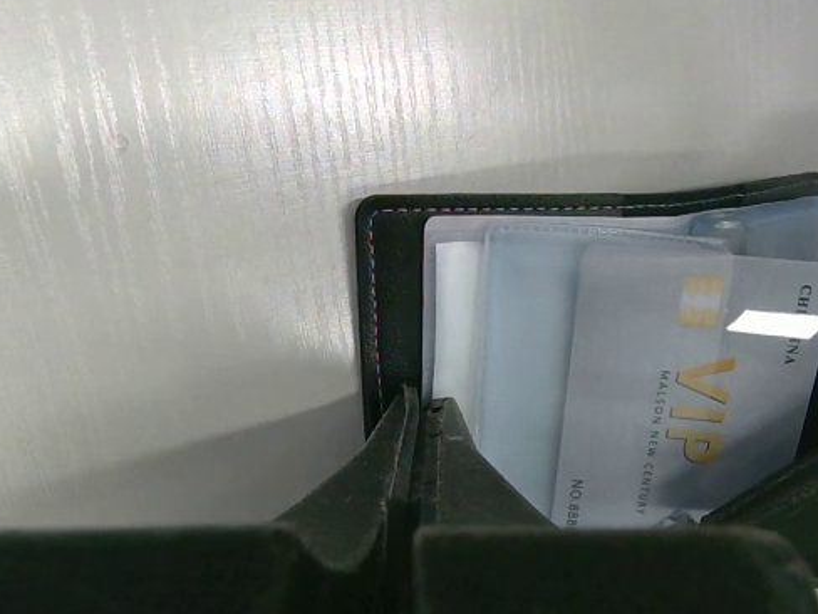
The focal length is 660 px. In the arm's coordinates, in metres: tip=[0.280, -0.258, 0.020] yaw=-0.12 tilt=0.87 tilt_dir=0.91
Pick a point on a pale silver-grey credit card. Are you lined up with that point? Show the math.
Pale silver-grey credit card: pixel (691, 406)
Going straight down, the gripper lands at: (421, 407)
Error right in the picture ≈ 0.046 m
Error up in the picture ≈ 0.002 m
Picture right, in the arm's axes = (cos(yaw), sin(yaw)) = (cos(-0.12), sin(-0.12)) = (0.993, -0.120)
Picture up, in the arm's axes = (-sin(yaw), cos(yaw)) = (0.120, 0.993)
Move = error right × picture right + error up × picture up = 0.046 × (0.993, -0.120) + 0.002 × (0.120, 0.993) = (0.046, -0.004) m
Target = tip + move = (0.280, -0.258) + (0.046, -0.004) = (0.326, -0.262) m
Distance to move = √(0.046² + (-0.004)²) = 0.046 m
Lined up (within 0.02 m)? 0.046 ≥ 0.02, so no
